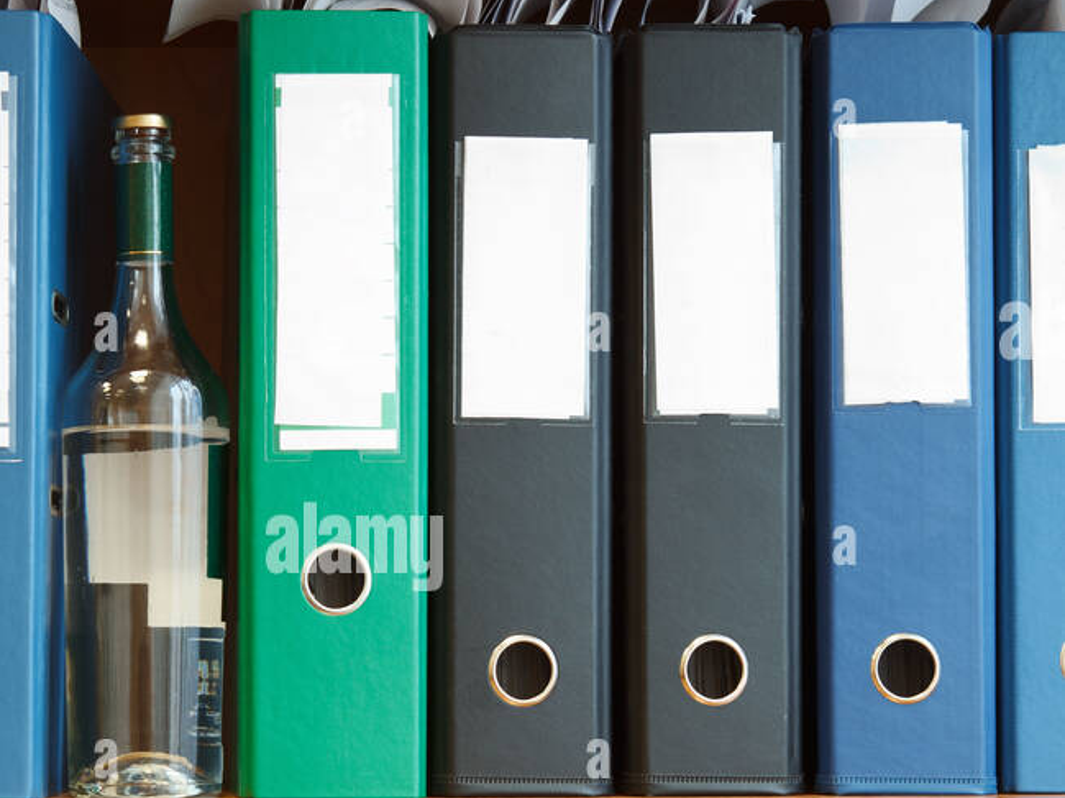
Give the true size of the clear glass bottle at column 141, row 514 along its longest axis. Answer in inches. Number only.
=> 11.3
The plastic binder cover at column 333, row 411 — how long is it, in inches? Number only.
=> 12.5
How much jaw opening does the plastic binder cover at column 333, row 411 require, in inches? Number only.
=> 2.9
Hey, how wide's the clear glass bottle at column 141, row 514, in inches? Number only.
=> 2.7
